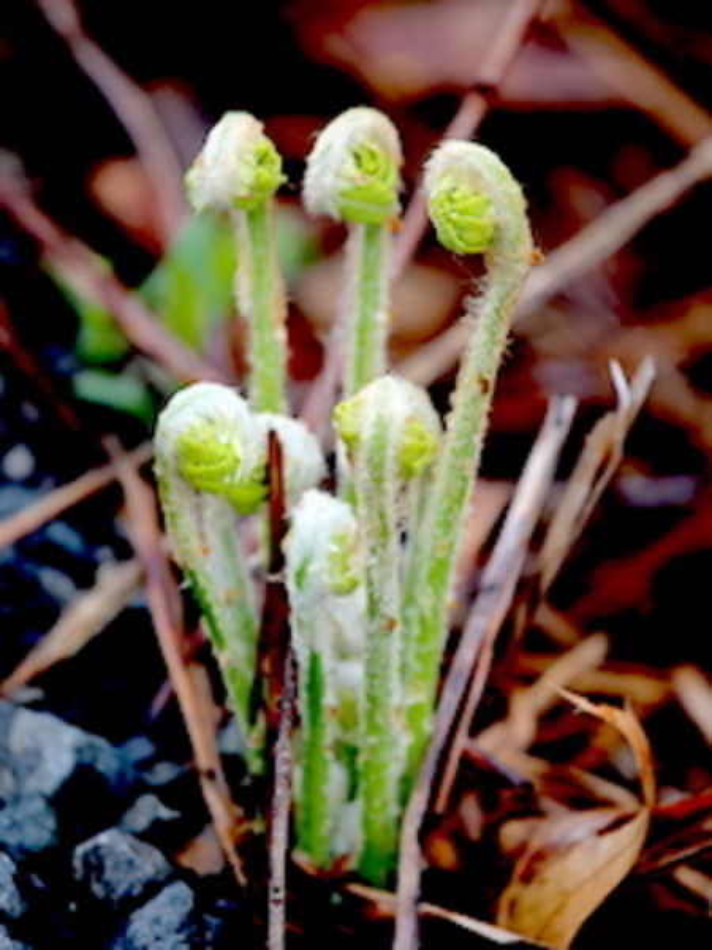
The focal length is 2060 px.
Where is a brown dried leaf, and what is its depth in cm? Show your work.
Location: (579, 851)
Opposite edges: (535, 939), (640, 724)
Size in pixels = sqrt((640 - 535)^2 + (939 - 724)^2) = 239 px
Actual size ≈ 3.9 cm
Distance = focal length * actual size / size in pixels = 2060 * 3.9 / 239 = 33.6 cm
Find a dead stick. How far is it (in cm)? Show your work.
Location: (178, 657)
Opposite edges: (108, 442), (241, 885)
Size in pixels = sqrt((241 - 108)^2 + (885 - 442)^2) = 463 px
Actual size ≈ 8.5 cm
Distance = focal length * actual size / size in pixels = 2060 * 8.5 / 463 = 37.8 cm
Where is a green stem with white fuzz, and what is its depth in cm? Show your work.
Location: (437, 542)
Opposite edges: (409, 789), (489, 152)
Size in pixels = sqrt((489 - 409)^2 + (789 - 152)^2) = 642 px
Actual size ≈ 9.9 cm
Distance = focal length * actual size / size in pixels = 2060 * 9.9 / 642 = 31.8 cm
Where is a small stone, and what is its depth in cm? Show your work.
Location: (119, 866)
Opposite edges: (75, 863), (170, 871)
Size in pixels = sqrt((170 - 75)^2 + (871 - 863)^2) = 95 px
Actual size ≈ 1.5 cm
Distance = focal length * actual size / size in pixels = 2060 * 1.5 / 95 = 32.5 cm
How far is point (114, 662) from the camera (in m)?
0.392
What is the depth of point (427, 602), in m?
0.332
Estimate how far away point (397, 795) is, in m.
0.340
